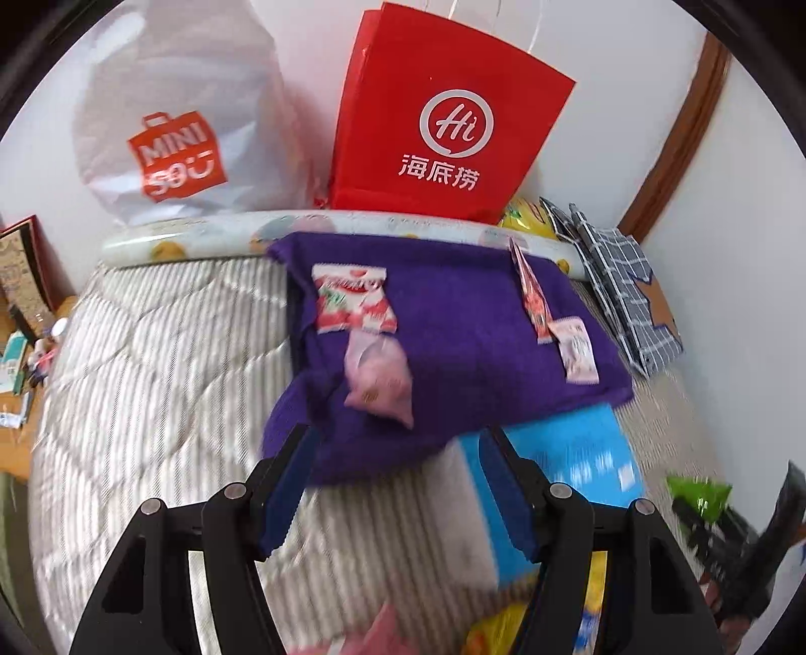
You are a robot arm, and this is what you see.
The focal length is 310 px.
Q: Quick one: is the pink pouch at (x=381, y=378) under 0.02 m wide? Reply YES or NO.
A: NO.
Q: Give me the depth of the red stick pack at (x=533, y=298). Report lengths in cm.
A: 31.8 cm.
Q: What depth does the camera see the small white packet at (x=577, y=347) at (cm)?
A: 28.5 cm.
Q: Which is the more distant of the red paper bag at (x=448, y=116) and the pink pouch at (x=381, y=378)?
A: The red paper bag.
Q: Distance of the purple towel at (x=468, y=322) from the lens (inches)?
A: 11.5 in.
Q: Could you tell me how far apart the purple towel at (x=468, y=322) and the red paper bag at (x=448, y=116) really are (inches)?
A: 8.7 in.
